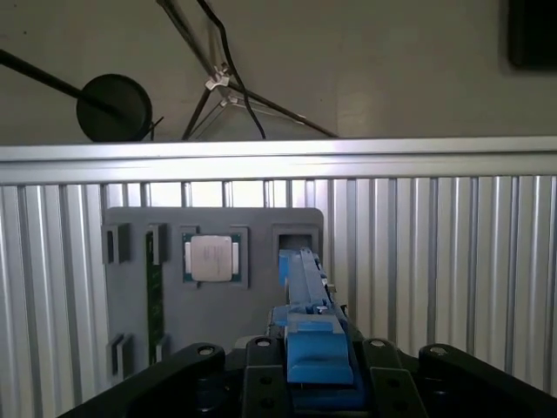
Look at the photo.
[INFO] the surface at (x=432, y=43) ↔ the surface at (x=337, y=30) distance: 330 millimeters.
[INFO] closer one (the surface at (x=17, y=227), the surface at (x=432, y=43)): The surface at (x=17, y=227).
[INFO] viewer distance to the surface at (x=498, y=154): 349 millimeters.
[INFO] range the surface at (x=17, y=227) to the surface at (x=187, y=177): 171 millimeters.
